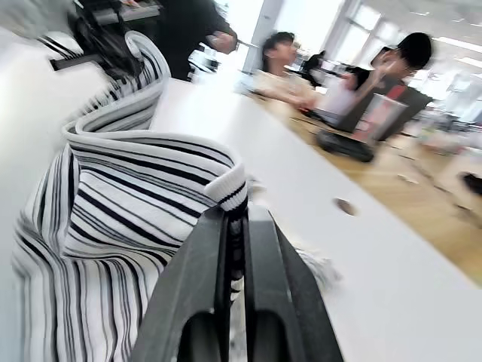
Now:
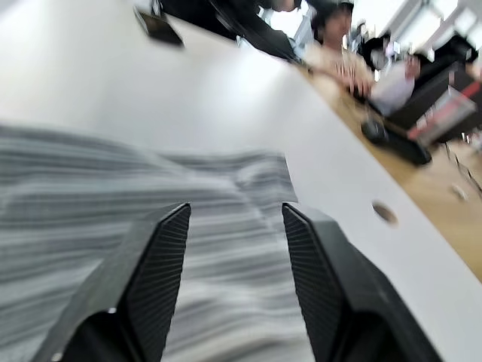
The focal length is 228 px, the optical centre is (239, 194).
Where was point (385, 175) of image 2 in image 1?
[340, 175]
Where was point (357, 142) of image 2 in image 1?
[312, 151]
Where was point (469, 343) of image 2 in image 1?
[435, 299]
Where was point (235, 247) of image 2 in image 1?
hidden
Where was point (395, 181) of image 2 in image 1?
[350, 179]
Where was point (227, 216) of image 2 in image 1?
hidden
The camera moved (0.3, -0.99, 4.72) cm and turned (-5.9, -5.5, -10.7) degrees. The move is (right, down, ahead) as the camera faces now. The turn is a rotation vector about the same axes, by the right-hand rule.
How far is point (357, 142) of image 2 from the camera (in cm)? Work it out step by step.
In image 1: (312, 151)
Lens distortion: small
Without the rotation = (312, 151) rotated by (5.9, 5.5, 10.7) degrees = (348, 142)
Parallax in x = 348 - 357 = -9 px, too small to triangulate
Estimated depth ≈ 57.0 cm
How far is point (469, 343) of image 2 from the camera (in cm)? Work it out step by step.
In image 1: (435, 299)
Lens distortion: too large to triangulate
Estimated depth ≈ 26.1 cm
